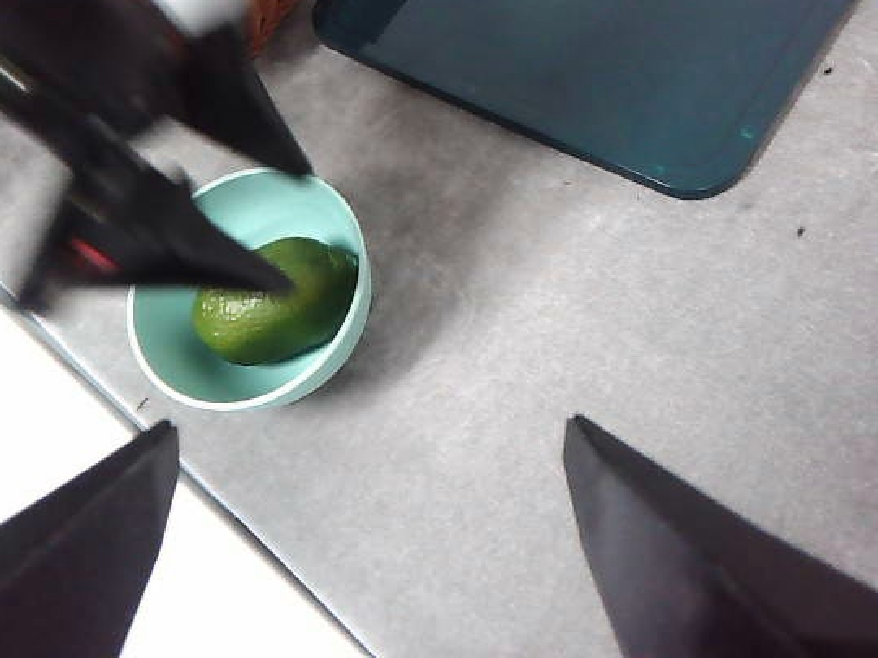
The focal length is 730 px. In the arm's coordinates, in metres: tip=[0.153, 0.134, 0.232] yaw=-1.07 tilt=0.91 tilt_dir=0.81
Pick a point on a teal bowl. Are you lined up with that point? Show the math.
Teal bowl: pixel (257, 207)
Where the gripper would land, going straight down: (551, 565)
Error right in the picture ≈ -0.125 m
Error up in the picture ≈ 0.169 m
Picture right, in the arm's axes = (cos(yaw), sin(yaw)) = (cos(-1.07), sin(-1.07)) = (0.480, -0.877)
Picture up, in the arm's axes = (-sin(yaw), cos(yaw)) = (0.877, 0.480)
Move = error right · picture right + error up · picture up = -0.125 · (0.480, -0.877) + 0.169 · (0.877, 0.480) = (0.088, 0.191) m
Goal = tip + move = (0.153, 0.134) + (0.088, 0.191) = (0.241, 0.325) m
Length of the move = √(0.088² + 0.191²) = 0.210 m
Lined up (within 0.02 m)? 0.210 ≥ 0.02, so no
